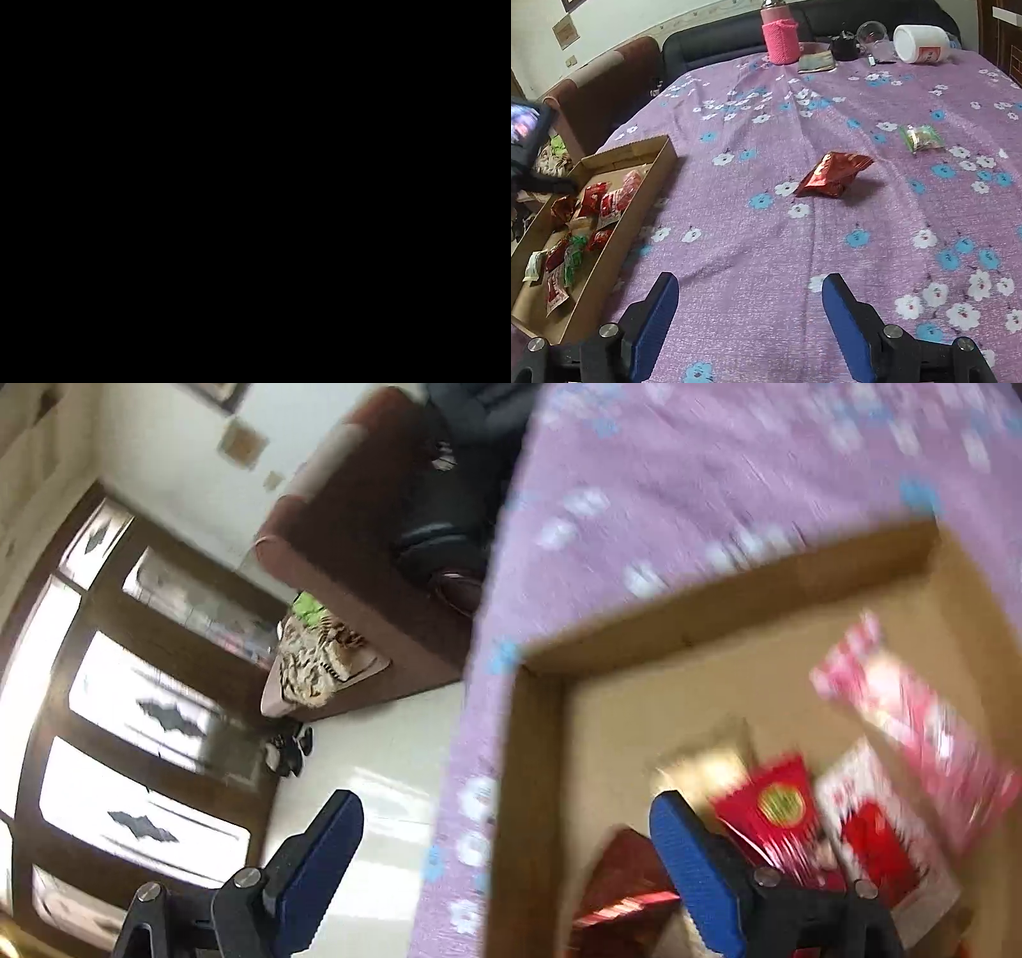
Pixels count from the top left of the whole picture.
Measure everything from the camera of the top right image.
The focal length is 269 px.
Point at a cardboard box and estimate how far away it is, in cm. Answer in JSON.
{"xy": [649, 184], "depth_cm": 30.1}
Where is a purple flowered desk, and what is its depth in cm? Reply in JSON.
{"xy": [906, 254], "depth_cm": 17.9}
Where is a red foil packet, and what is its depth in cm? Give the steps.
Location: (835, 174)
Edges: (818, 162), (846, 189)
Span in the image = sqrt((846 - 818)^2 + (189 - 162)^2) = 39 px
Physical span ≈ 3.6 cm
Distance = focal length * physical span / span in the image = 269 * 3.6 / 39 = 24.8 cm
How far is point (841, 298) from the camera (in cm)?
9.2
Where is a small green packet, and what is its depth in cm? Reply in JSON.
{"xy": [921, 137], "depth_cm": 24.6}
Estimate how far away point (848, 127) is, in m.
0.306
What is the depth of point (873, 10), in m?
1.048
